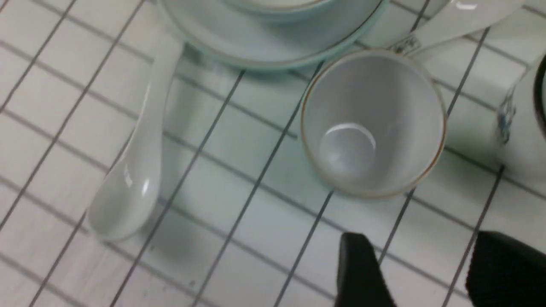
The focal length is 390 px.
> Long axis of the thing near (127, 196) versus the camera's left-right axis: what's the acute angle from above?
Approximately 71 degrees
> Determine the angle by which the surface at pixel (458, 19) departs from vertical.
Approximately 81 degrees
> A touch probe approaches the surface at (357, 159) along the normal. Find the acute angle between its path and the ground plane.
Approximately 89 degrees
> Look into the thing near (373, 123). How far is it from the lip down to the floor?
Approximately 3.0 in
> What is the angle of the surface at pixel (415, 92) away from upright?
Approximately 20 degrees
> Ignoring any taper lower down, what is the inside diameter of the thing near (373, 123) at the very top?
Approximately 2.6 in
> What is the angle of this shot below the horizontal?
Approximately 79 degrees
